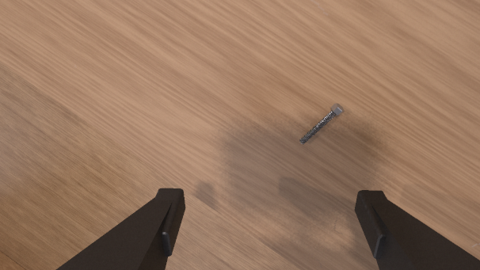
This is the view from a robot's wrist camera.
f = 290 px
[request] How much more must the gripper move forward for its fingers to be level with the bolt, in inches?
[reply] 0.9 in
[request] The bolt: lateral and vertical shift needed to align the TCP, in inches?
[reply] right 0.9 in and up 0.9 in
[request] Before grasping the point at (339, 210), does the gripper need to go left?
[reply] no
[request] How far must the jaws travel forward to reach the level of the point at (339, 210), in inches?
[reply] 0.9 in
